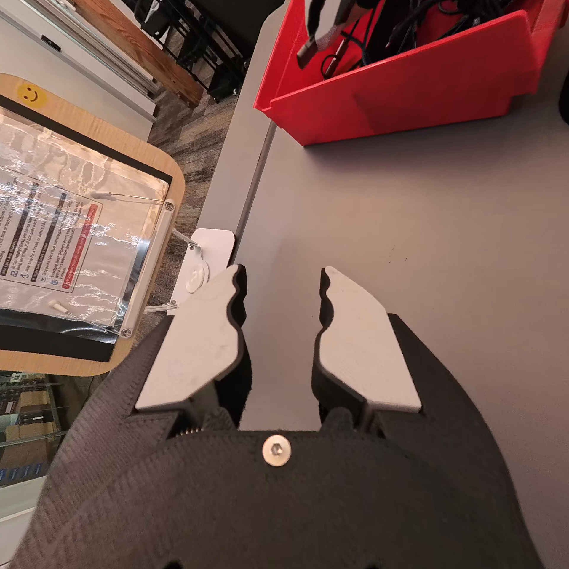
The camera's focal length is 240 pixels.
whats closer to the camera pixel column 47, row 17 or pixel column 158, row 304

pixel column 158, row 304

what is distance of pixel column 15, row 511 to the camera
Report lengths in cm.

214.8

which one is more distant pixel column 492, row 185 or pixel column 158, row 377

pixel column 492, row 185

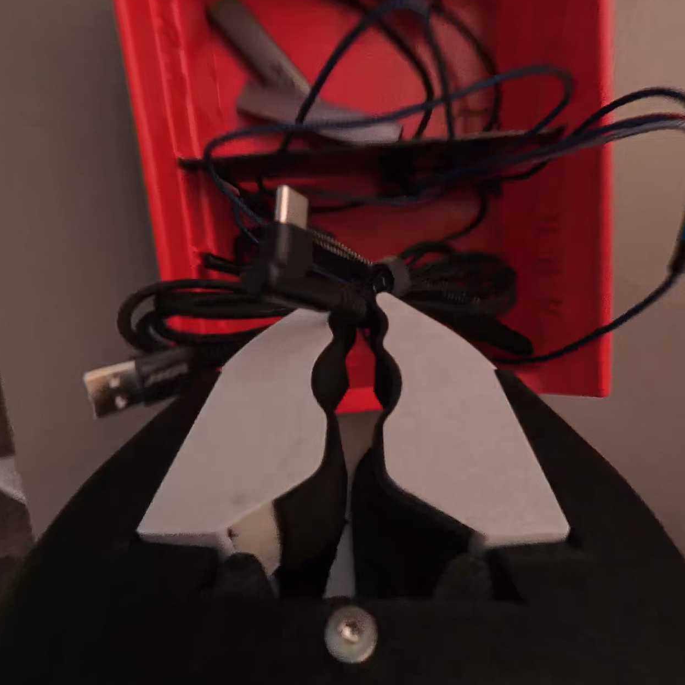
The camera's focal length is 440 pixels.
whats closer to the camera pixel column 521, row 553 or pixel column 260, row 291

pixel column 521, row 553

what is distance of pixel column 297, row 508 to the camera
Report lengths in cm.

7.0

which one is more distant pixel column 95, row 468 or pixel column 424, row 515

pixel column 95, row 468

